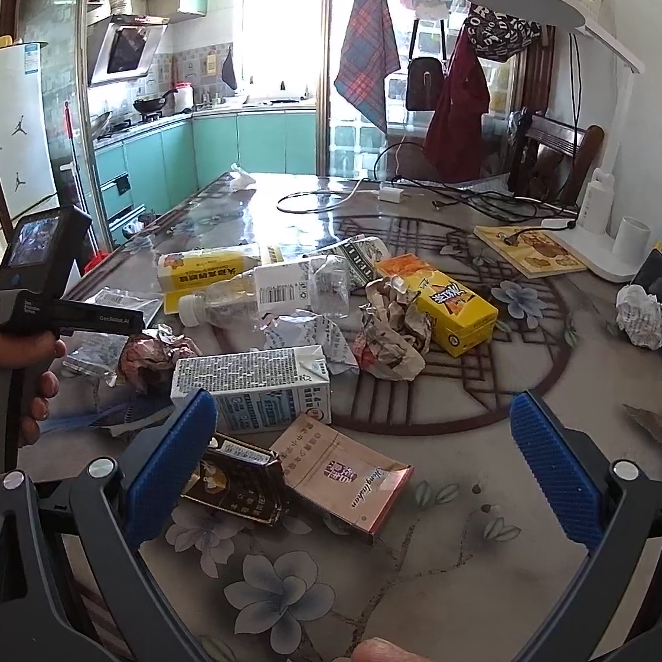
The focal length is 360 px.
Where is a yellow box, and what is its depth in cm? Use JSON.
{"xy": [451, 310], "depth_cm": 32.7}
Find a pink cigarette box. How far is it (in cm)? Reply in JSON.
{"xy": [342, 476], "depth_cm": 20.4}
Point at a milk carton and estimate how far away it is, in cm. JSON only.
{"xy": [250, 385], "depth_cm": 22.6}
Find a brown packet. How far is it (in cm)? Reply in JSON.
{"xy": [238, 485], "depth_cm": 19.7}
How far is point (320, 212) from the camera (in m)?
0.619
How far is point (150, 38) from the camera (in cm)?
200.6
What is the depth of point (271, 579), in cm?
16.0
